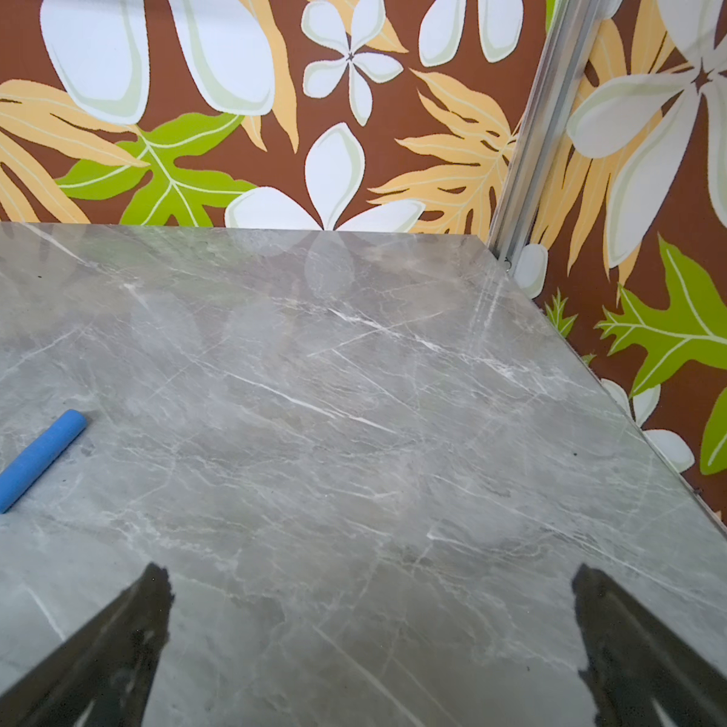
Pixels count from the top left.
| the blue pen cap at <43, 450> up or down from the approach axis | Down |
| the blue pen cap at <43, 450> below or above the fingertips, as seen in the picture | Above |
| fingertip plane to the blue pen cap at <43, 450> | 11.1 centimeters |
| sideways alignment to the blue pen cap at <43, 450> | Left: 16.8 centimeters |
